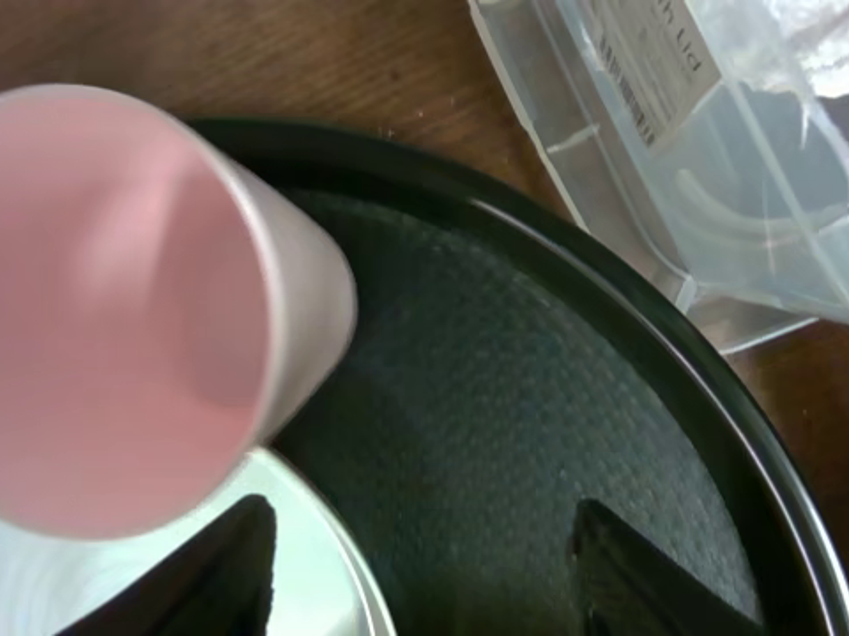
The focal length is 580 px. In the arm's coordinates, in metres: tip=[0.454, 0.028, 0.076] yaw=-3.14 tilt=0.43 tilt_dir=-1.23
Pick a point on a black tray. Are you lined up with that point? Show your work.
Black tray: at (526, 394)
Going straight down, the gripper lands at: (458, 426)
Offset right in the picture ≈ 0.020 m
Offset up in the picture ≈ 0.011 m
Picture right, in the arm's axes = (cos(yaw), sin(yaw)) = (cos(-3.14), sin(-3.14)) = (-1.000, -0.002)
Picture up, in the arm's axes = (-sin(yaw), cos(yaw)) = (0.002, -1.000)
Move = offset right × picture right + offset up × picture up = 0.020 × (-1.000, -0.002) + 0.011 × (0.002, -1.000) = (-0.020, -0.011) m
New position = tip + move = (0.454, 0.028) + (-0.020, -0.011) = (0.434, 0.017) m
Distance to move = √((-0.020)² + (-0.011)²) = 0.023 m
Lined up (within 0.02 m)? 0.023 ≥ 0.02, so no
